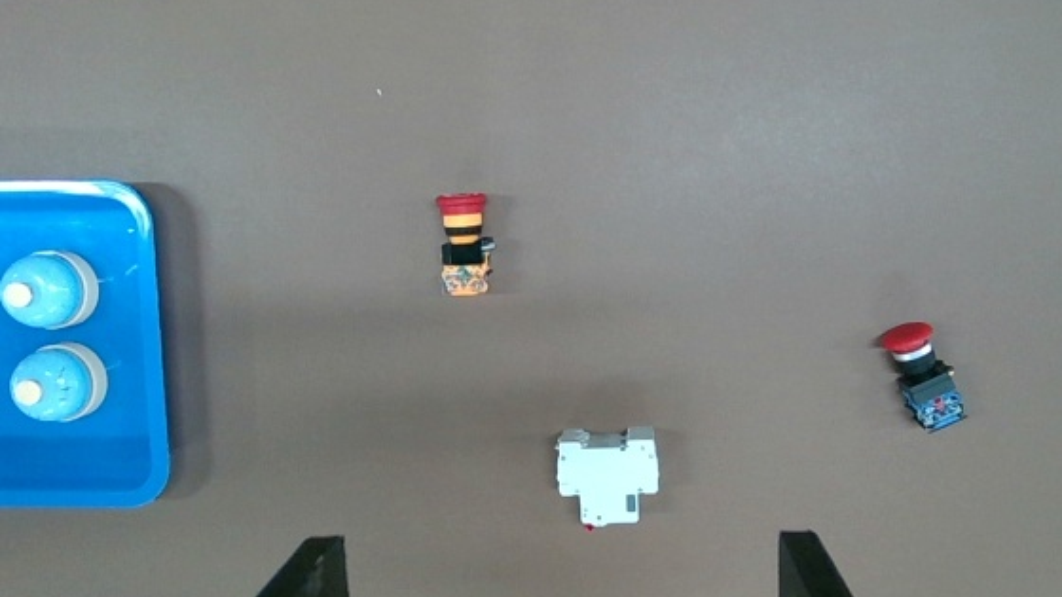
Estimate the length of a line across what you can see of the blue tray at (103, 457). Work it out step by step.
Actual size ≈ 26.1 cm
Edges: (85, 182), (85, 506)
Apparent size = 506 - 182 = 324 px
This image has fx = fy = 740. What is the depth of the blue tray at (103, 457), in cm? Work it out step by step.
Depth = focal length × actual size / apparent size = 740 × 26.1 / 324 = 59.6 cm
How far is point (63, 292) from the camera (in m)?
0.57
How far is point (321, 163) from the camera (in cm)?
58.2
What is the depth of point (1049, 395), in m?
0.57
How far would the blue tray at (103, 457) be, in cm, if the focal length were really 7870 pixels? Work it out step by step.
Depth = focal length × actual size / apparent size = 7870 × 26.1 / 324 = 634.0 cm
